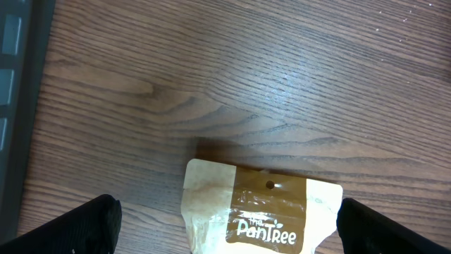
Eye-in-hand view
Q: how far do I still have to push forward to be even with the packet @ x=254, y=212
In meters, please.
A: Roughly 0.073 m.
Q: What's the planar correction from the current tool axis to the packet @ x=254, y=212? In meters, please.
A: 0.024 m right / 0.079 m down.
